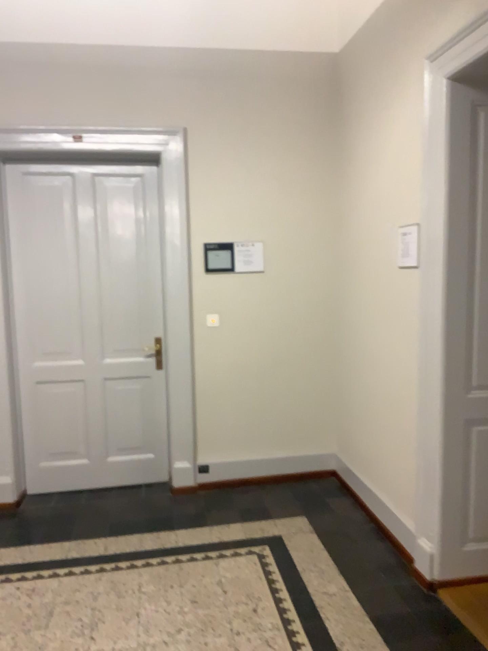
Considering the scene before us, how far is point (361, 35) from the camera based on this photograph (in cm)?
342

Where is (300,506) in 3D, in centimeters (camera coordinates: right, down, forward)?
(37, 123, 357)

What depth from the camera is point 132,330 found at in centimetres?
390

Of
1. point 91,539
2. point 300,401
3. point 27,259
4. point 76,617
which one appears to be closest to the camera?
point 76,617

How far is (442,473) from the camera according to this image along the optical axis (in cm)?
257

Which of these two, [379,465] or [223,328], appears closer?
[379,465]

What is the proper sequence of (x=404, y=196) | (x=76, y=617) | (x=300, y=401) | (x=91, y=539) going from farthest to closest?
(x=300, y=401) → (x=91, y=539) → (x=404, y=196) → (x=76, y=617)

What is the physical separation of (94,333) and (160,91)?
5.58 ft

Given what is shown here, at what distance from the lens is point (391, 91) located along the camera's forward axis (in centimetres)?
297

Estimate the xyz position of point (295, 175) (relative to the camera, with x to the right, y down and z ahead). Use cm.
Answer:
(36, -100, 381)

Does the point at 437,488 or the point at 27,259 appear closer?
the point at 437,488

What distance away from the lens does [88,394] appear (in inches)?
153

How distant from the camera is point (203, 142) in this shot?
3.69 m

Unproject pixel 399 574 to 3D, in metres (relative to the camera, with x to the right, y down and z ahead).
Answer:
(0.78, 1.28, 2.72)

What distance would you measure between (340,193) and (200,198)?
0.99 meters

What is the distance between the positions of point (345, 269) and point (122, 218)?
5.25ft

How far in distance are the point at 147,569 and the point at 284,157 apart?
8.91 ft

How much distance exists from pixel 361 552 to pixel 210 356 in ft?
5.21

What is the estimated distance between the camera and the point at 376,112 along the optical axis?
3.21 metres

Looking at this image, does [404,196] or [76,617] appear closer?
[76,617]

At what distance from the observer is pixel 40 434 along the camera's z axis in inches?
151

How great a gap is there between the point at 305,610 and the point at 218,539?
78cm

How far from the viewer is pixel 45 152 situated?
360 centimetres
